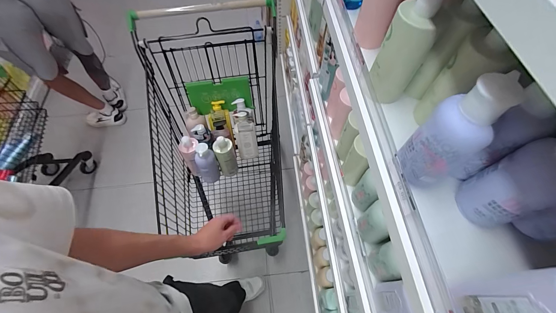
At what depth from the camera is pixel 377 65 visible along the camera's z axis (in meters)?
0.49

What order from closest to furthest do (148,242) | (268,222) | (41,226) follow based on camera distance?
(41,226)
(148,242)
(268,222)

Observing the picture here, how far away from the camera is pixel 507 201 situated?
34.8 centimetres

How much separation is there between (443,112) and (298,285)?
1189mm

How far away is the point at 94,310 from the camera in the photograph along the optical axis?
0.890 feet

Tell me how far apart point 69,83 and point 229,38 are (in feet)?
3.75

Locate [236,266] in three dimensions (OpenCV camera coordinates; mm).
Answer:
(-217, 574, 1347)

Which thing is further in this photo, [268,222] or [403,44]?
[268,222]

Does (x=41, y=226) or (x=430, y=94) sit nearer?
(x=41, y=226)

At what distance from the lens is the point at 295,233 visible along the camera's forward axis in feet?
4.59

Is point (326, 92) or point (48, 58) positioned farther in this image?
point (48, 58)

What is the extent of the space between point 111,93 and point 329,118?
1503mm

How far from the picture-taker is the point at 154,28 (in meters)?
0.95

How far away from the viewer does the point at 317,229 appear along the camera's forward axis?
1.16 meters

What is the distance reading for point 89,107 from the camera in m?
1.57

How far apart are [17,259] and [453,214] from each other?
2.006ft

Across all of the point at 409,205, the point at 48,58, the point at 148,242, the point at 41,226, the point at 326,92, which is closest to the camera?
the point at 41,226

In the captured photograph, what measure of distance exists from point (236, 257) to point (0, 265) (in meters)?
1.15

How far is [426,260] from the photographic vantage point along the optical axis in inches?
15.81

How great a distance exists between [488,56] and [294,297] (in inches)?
49.16

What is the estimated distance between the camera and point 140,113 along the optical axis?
71.38 inches

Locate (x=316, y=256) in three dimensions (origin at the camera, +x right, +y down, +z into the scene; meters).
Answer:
(0.174, 0.457, 1.179)

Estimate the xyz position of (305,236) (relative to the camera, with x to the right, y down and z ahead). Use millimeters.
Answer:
(142, 406, 1312)
